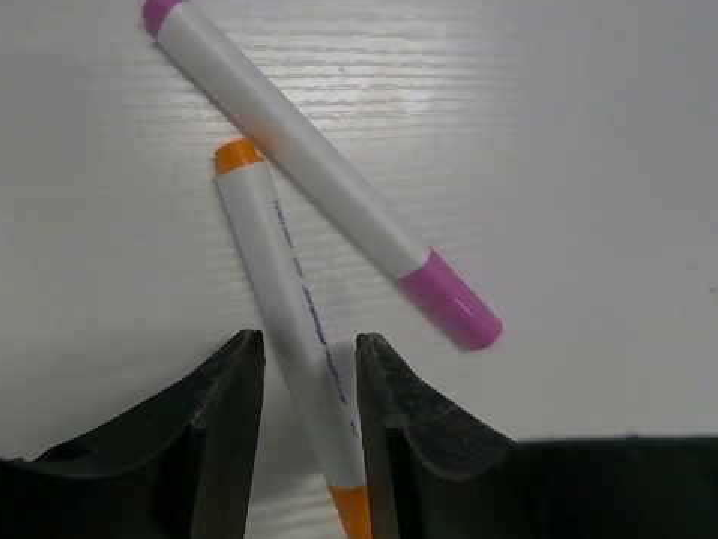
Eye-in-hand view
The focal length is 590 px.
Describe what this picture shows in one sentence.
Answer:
Two white markers, one with pink ends and one with orange ends, lie on a pale surface, with the dark jaws of a gripper on either side of the orange one.
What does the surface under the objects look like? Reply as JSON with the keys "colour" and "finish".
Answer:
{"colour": "pale grey-white", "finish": "slightly shiny"}
Depth of the orange-capped pen at (281, 271) from the viewer? A rough figure will do.
Answer:
0.15 m
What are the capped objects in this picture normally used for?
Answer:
They are normally used for writing, drawing or colouring.
